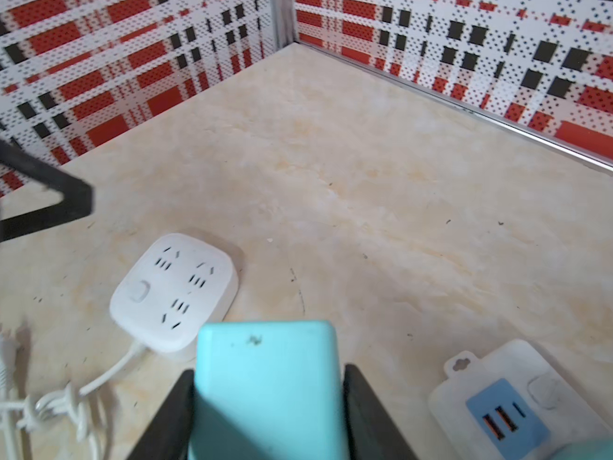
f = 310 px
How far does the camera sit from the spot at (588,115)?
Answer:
Somewhere near 42.0 centimeters.
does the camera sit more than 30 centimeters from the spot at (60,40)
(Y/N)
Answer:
Y.
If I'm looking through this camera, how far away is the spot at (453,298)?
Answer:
It's about 30.0 centimeters away.
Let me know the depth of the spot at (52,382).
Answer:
Somewhere near 26.0 centimeters.
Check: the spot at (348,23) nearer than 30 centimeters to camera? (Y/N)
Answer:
N.
